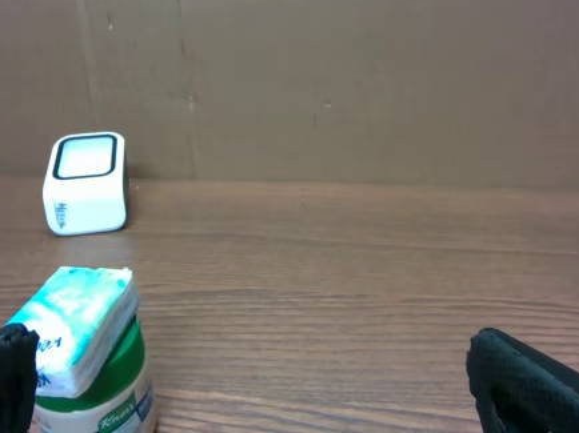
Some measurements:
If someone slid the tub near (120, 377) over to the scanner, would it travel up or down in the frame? up
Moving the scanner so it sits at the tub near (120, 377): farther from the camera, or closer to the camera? closer
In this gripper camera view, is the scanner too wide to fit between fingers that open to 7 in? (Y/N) N
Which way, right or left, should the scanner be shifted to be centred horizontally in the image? right
